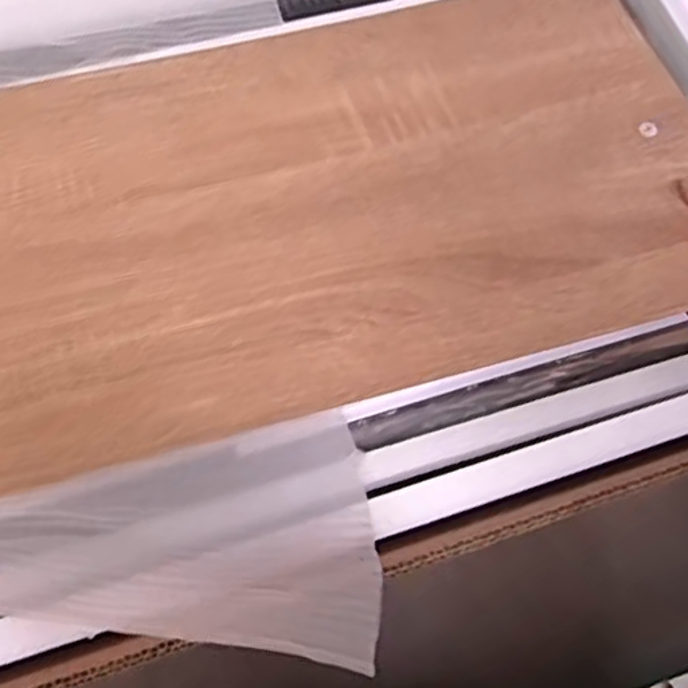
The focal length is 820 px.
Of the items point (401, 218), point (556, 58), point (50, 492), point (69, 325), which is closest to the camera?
point (50, 492)

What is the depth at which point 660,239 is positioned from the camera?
0.500 m

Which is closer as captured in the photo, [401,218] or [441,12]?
[401,218]

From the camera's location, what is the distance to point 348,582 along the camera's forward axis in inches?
14.27

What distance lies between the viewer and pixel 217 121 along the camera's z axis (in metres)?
0.498

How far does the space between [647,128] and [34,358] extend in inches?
15.34

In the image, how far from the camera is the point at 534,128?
0.530m

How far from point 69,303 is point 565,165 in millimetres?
301

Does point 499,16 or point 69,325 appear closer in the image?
point 69,325

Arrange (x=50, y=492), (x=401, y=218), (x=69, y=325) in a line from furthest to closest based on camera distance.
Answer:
1. (x=401, y=218)
2. (x=69, y=325)
3. (x=50, y=492)

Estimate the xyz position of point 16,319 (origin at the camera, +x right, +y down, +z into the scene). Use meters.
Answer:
(-0.176, -0.014, 0.420)

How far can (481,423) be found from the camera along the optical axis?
1.594 feet

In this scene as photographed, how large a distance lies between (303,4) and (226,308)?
250mm

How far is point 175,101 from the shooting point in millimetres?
498

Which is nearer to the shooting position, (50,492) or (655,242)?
(50,492)

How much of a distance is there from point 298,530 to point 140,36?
0.337 metres

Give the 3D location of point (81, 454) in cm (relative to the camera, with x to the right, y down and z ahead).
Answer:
(-13.2, 5.6, 39.6)

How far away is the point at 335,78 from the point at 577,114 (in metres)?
0.149

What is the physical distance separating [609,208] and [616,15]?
0.164m

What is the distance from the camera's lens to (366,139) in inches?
20.18

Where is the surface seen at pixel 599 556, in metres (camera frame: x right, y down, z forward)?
(0.164, 0.141, 0.574)

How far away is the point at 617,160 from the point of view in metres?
0.529

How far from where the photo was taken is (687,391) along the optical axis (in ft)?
1.672
